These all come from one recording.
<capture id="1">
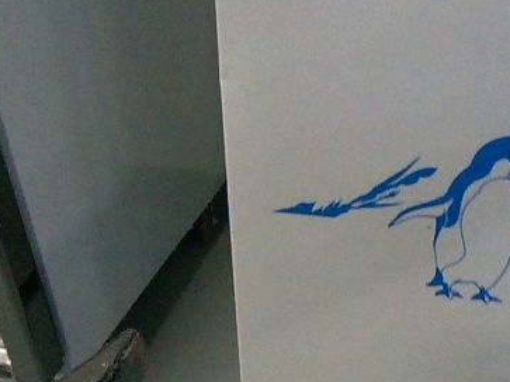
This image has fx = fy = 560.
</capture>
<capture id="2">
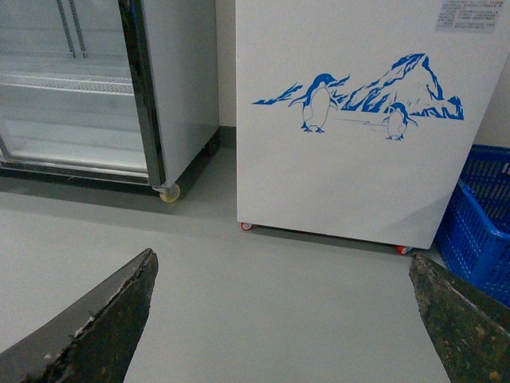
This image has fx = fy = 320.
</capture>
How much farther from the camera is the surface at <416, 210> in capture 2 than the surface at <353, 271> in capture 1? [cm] 39.5 centimetres
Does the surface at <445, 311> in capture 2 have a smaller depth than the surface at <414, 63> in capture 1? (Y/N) Y
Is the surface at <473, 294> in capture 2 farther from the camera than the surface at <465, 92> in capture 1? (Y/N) N
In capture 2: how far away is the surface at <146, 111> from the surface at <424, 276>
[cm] 78.1 centimetres
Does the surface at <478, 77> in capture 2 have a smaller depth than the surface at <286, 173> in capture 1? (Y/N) N
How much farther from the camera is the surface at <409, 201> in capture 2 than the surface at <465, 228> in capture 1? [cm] 42.5 centimetres
